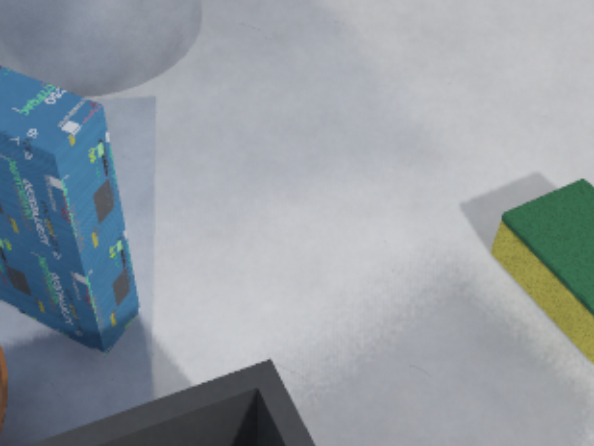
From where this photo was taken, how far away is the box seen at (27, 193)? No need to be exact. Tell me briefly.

The box seen at (27, 193) sits 42cm from the camera.

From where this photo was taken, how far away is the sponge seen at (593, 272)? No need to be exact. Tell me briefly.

The sponge seen at (593, 272) sits 52cm from the camera.

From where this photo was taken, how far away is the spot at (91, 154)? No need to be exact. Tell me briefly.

The spot at (91, 154) sits 41cm from the camera.

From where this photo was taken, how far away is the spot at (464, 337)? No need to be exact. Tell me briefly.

The spot at (464, 337) sits 54cm from the camera.

